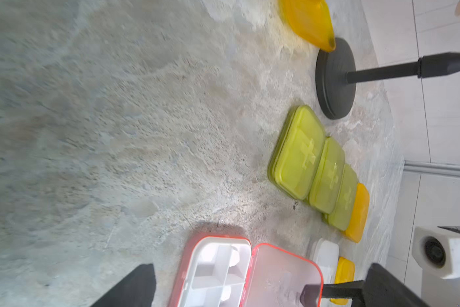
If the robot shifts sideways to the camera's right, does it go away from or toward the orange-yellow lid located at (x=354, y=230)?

toward

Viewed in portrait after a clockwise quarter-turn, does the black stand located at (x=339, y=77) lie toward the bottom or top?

bottom

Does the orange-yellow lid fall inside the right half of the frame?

yes

